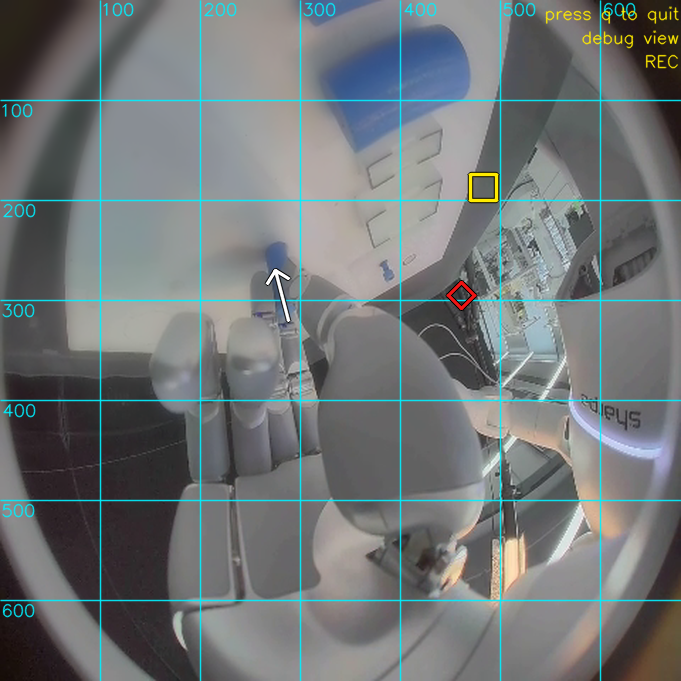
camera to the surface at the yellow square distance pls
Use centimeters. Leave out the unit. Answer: 16.6
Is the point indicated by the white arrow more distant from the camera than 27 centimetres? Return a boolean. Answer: False
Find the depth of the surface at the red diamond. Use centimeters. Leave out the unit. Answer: 69.3
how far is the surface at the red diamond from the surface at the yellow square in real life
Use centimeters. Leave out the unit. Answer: 63.4
